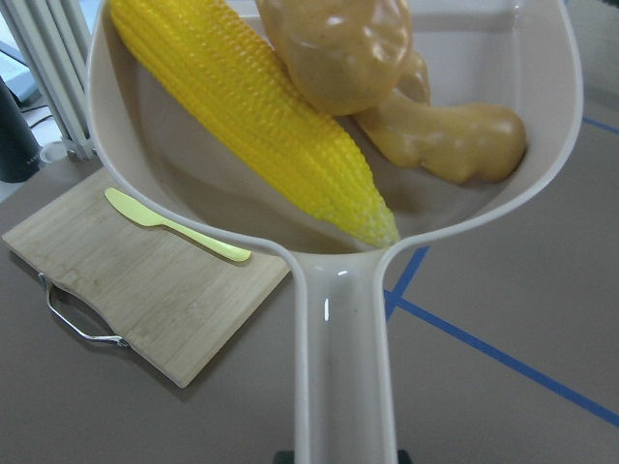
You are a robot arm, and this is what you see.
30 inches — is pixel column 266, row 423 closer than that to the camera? yes
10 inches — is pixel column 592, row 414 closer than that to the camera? no
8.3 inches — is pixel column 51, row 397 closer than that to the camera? no
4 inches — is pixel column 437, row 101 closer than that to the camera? no
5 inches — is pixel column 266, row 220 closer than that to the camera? no
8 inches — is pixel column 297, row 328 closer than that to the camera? yes
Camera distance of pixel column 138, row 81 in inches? about 7.9 inches
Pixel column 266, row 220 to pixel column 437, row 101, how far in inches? about 4.0 inches
